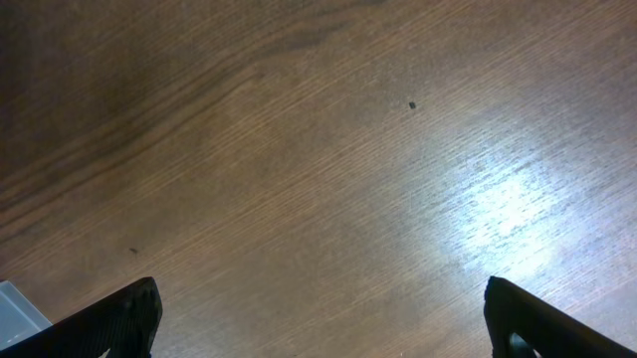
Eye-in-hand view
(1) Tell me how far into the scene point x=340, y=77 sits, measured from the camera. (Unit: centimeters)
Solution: 21.7cm
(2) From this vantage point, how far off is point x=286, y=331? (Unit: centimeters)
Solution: 25.0cm
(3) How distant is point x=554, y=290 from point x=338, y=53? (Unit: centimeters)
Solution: 25.4cm
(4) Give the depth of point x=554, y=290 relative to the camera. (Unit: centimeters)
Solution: 26.0cm
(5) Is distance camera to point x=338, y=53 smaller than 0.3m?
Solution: yep
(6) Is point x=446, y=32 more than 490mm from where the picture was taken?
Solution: nope
